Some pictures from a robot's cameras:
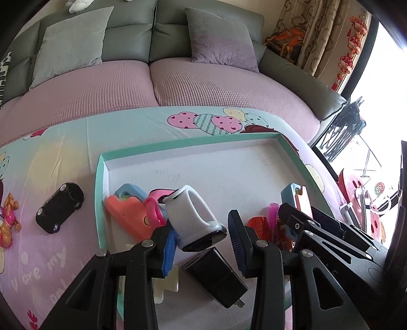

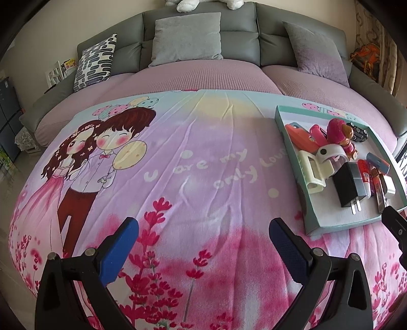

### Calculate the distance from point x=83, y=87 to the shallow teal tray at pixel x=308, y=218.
133.0 cm

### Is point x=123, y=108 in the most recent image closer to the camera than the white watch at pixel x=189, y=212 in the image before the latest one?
No

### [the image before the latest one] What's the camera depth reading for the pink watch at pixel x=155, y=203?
13.0 cm

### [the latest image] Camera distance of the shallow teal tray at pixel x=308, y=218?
13.6 cm

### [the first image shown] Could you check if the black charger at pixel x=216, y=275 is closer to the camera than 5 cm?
No

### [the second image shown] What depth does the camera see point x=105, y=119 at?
32.3 cm

